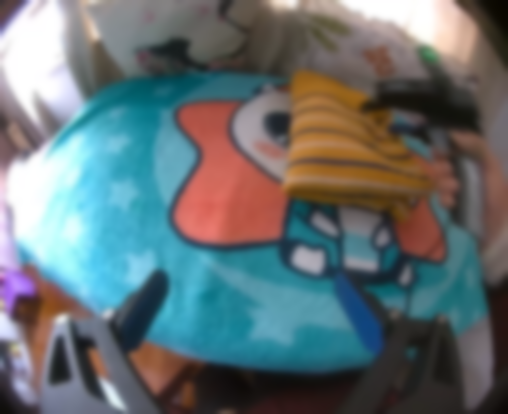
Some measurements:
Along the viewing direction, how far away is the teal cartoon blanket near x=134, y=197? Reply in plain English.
Its depth is about 22.6 cm.

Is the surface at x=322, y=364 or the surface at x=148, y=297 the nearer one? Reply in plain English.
Pretty sure it's the surface at x=148, y=297.

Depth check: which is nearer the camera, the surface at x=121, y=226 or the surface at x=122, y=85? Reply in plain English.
The surface at x=121, y=226, I think.

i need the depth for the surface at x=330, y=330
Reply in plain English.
Depth: 16.9 cm.

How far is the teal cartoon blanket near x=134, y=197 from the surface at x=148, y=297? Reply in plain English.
About 18.7 cm.

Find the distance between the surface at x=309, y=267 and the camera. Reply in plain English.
Close to 20.0 cm.

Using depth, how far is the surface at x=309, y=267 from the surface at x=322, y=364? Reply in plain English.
It comes to 11.4 cm.

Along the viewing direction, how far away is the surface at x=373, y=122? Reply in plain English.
Somewhere near 21.8 cm.

